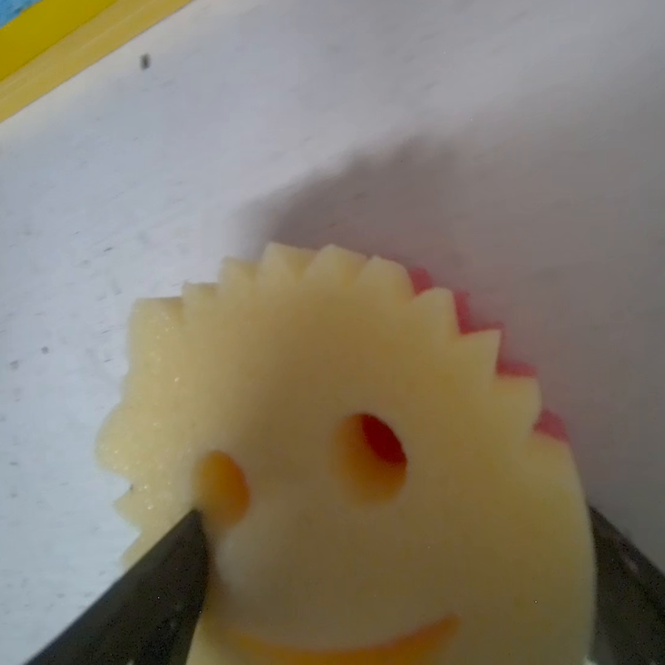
Question: How far must I translate sideways so my jaws align with the smiley sponge at (317, 377)? Report lengths in cm.
Answer: Left: 1.5 cm.

Question: In the wrist image, what vertical offset does the smiley sponge at (317, 377) have from the end effector's pointing axis? Report lengths in cm.
Answer: Up: 4.0 cm.

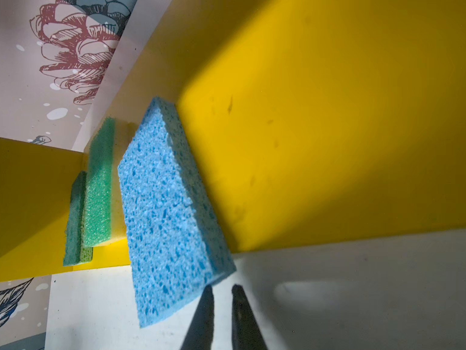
Question: How far must I translate sideways so my jaws align with the blue sponge? Report lengths in cm.
Answer: Left: 3.2 cm.

Question: In the wrist image, what vertical offset does the blue sponge have from the end effector's pointing axis? Report lengths in cm.
Answer: Up: 2.1 cm.

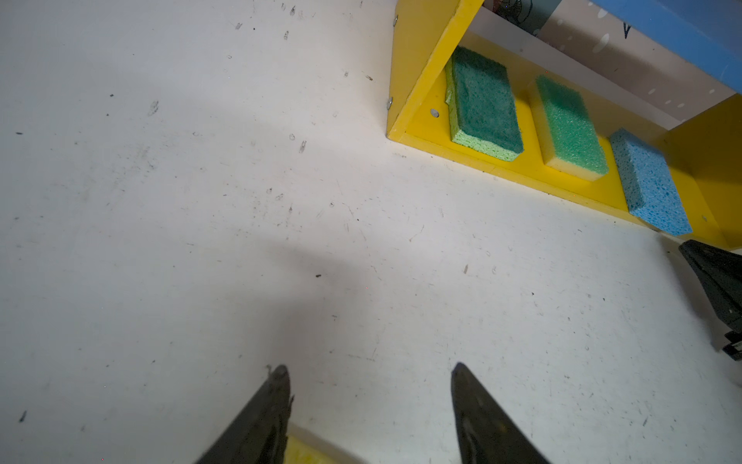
Question: How far must I translate sideways so my jaws align with the dark green sponge? Report lengths in cm.
Answer: Right: 11.0 cm.

Question: In the wrist image, what vertical offset does the dark green sponge have from the end effector's pointing axis? Report lengths in cm.
Answer: Up: 7.3 cm.

